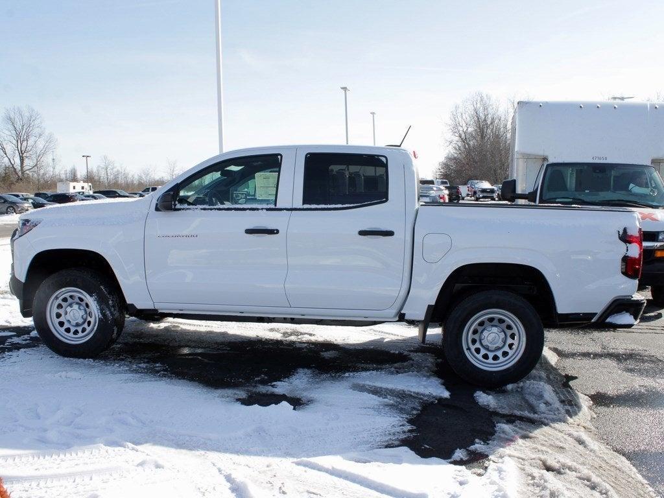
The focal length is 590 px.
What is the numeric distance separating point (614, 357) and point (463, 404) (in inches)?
97.3

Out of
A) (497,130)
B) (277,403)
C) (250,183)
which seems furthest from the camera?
(497,130)

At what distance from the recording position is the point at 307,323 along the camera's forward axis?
5426 mm

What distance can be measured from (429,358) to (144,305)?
2.89m

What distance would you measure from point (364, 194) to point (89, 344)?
118 inches

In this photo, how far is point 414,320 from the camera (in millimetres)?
5230

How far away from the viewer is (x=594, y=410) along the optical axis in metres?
4.77

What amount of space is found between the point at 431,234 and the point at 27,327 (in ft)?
16.5

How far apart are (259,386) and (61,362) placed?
2.04 m

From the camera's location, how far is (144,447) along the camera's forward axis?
3.86 m

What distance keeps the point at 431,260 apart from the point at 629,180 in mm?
5820

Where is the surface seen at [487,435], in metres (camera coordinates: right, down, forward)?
(1.10, 1.33, 4.20)

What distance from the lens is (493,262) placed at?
5.05 metres

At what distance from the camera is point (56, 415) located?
4.30 metres

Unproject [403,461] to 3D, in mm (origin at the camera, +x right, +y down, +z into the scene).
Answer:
(452, 1352, 3754)

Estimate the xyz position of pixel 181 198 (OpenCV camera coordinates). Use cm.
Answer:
(-143, -48, 557)

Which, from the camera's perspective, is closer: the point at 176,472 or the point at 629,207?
the point at 176,472

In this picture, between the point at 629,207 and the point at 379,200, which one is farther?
the point at 629,207

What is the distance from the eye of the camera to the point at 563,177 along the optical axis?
9.60m

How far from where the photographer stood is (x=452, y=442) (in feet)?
13.3

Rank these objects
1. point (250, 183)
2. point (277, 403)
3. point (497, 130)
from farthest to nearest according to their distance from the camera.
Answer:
1. point (497, 130)
2. point (250, 183)
3. point (277, 403)

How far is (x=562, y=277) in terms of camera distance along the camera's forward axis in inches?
195

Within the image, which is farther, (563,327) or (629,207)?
(629,207)
